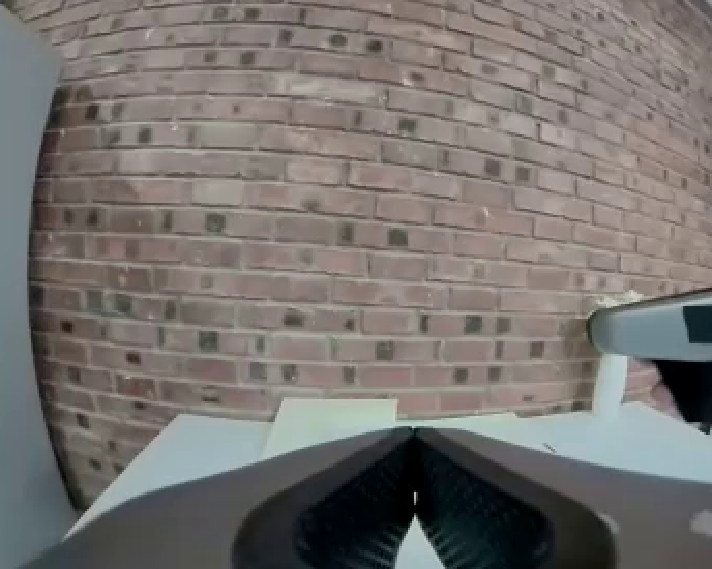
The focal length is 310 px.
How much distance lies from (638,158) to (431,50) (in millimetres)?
672

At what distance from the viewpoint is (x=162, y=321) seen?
2.068 feet

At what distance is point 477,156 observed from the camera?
0.623 meters

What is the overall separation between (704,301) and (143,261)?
0.805m

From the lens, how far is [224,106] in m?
0.595

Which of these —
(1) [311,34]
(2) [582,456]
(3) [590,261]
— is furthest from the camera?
(3) [590,261]

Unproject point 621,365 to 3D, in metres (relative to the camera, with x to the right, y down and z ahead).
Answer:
(0.655, 0.210, 0.592)

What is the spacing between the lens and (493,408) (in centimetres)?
68.0

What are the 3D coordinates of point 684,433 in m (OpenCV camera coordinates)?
(0.785, 0.385, 0.466)

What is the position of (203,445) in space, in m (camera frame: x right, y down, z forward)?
(-0.299, 0.303, 0.551)

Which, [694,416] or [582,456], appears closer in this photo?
[694,416]

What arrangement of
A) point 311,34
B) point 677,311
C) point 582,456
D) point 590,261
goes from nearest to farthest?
point 677,311 < point 582,456 < point 311,34 < point 590,261

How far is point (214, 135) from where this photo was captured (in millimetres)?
600

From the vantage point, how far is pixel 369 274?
63.8cm

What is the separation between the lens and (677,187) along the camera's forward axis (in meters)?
0.653

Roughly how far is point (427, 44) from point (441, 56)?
45 millimetres

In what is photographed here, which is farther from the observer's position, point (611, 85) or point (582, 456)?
point (611, 85)

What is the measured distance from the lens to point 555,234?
647mm

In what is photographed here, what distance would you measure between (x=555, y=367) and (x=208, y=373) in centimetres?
82.2

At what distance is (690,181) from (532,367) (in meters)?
0.886

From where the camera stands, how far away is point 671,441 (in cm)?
45.1

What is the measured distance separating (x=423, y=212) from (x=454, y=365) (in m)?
0.348

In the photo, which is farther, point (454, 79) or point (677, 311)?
point (454, 79)
